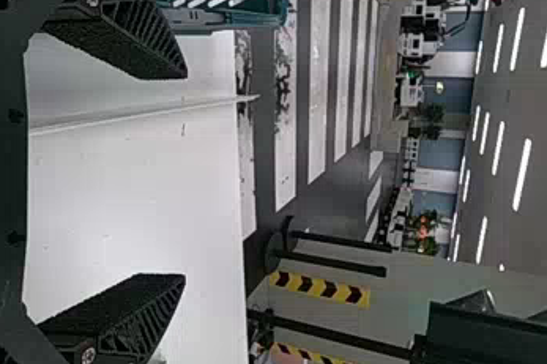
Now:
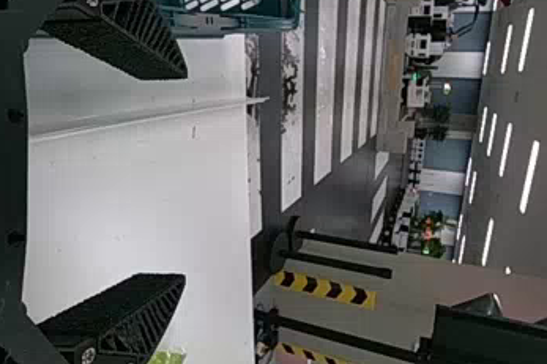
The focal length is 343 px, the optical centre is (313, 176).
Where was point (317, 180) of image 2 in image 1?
[311, 180]
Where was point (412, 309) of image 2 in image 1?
[406, 307]
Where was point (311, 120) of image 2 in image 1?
[304, 120]
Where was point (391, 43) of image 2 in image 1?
[384, 43]
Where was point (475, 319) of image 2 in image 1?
[469, 315]
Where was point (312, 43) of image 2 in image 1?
[305, 43]
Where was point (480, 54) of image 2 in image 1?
[472, 53]
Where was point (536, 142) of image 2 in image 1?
[528, 141]
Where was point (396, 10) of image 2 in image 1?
[389, 10]
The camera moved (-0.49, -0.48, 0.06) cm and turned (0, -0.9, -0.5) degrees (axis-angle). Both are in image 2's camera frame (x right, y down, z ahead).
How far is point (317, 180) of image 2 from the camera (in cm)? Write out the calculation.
Match in image 1: (311, 180)
Lens distortion: small
Corrected for the turn = (311, 180) rotated by (0, 0.9, 0.5) degrees = (316, 180)
Disparity in x = 316 - 317 = -1 px, too small to triangulate
Estimated depth ≈ 346.3 cm
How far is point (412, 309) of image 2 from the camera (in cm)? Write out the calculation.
Match in image 1: (406, 307)
Lens distortion: small
Corrected for the turn = (406, 307) rotated by (0, 0.9, 0.5) degrees = (411, 308)
Disparity in x = 411 - 412 = -1 px, too small to triangulate
Estimated depth ≈ 239.3 cm
